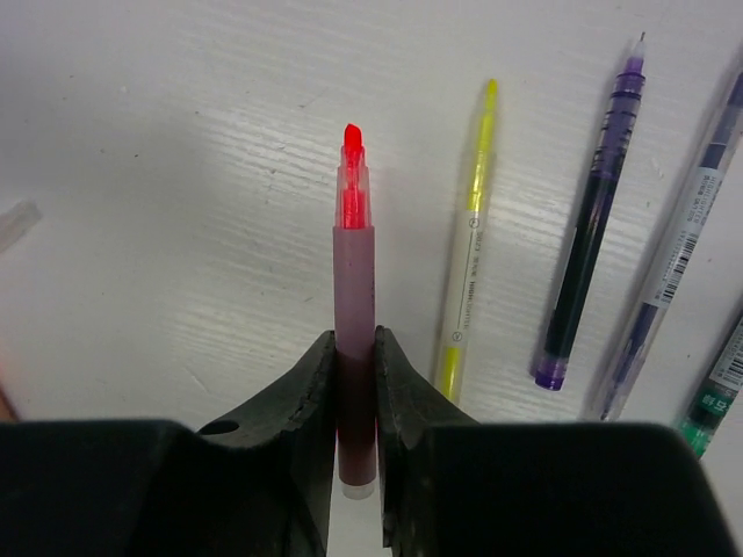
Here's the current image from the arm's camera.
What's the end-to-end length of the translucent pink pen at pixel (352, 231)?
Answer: 4.2 in.
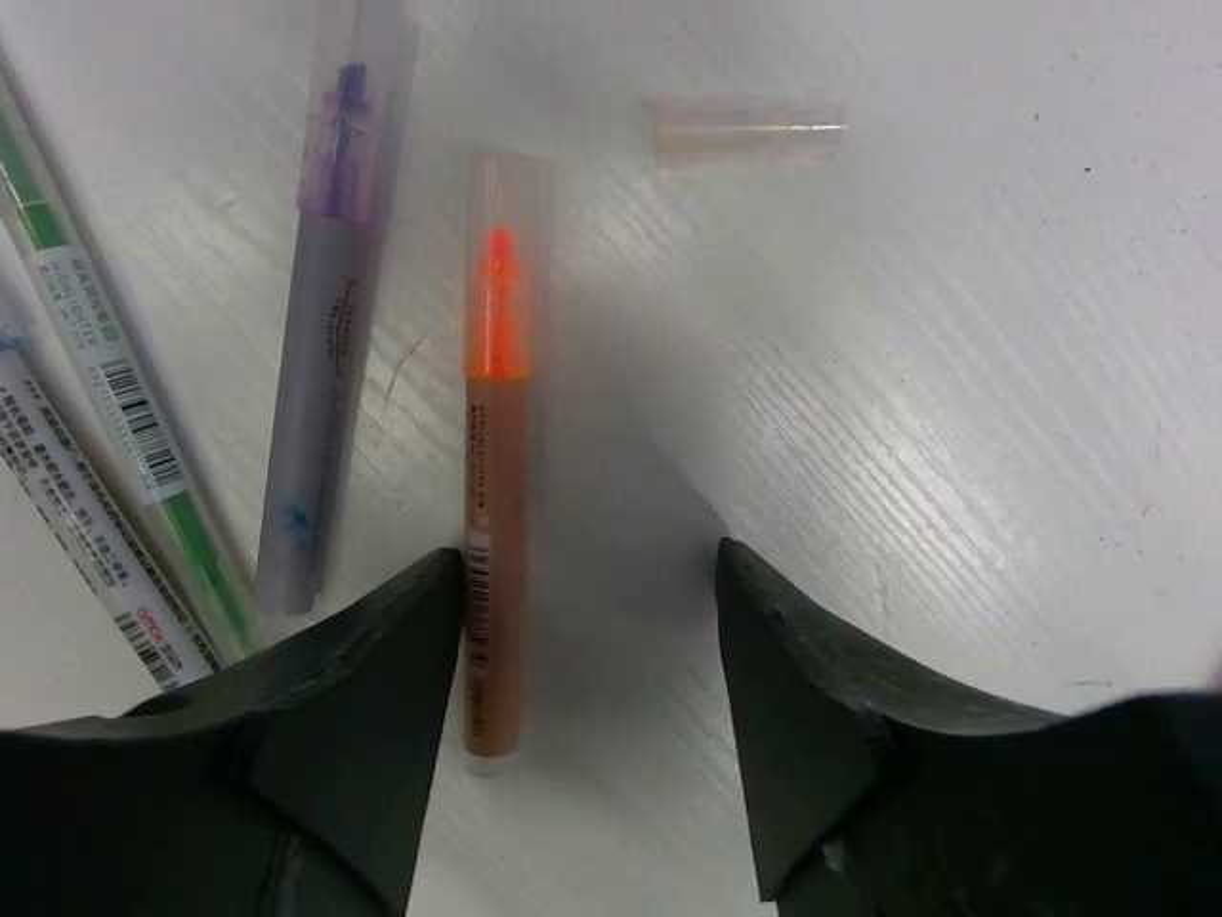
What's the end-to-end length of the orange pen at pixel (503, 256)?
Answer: 4.5 in.
